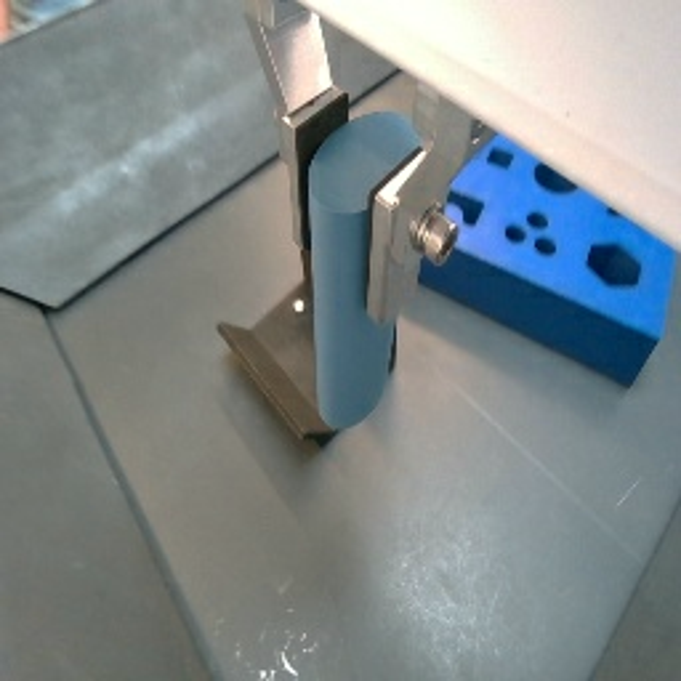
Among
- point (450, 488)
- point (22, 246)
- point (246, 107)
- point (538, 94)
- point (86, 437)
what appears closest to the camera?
point (538, 94)

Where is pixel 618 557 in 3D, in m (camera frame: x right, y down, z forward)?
(0.198, 0.113, 0.285)

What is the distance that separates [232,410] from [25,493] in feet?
0.504

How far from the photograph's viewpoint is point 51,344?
0.408m

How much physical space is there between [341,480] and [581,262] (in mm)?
245

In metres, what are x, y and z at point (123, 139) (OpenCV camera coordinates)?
(-0.241, -0.174, 0.475)

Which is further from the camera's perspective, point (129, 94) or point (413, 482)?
point (129, 94)

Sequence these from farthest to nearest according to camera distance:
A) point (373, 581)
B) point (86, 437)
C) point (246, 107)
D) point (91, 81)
point (246, 107)
point (91, 81)
point (86, 437)
point (373, 581)

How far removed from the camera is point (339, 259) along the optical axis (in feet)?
0.420

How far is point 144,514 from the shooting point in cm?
32.9

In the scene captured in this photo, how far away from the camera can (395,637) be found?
0.274 meters

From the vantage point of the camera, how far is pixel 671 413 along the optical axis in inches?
13.06

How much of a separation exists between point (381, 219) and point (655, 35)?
0.206ft

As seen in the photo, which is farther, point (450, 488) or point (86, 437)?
point (86, 437)

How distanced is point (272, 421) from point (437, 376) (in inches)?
5.82

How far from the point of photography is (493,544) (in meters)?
0.296

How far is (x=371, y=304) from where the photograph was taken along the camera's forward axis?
13.6 centimetres

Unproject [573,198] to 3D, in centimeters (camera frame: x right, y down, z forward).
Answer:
(22.8, -10.1, 39.0)

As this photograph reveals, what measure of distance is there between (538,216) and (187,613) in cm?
38.8

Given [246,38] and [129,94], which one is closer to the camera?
[129,94]

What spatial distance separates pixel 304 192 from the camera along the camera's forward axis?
0.135 metres

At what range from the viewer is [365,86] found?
23.93 inches

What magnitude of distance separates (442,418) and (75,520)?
285 millimetres
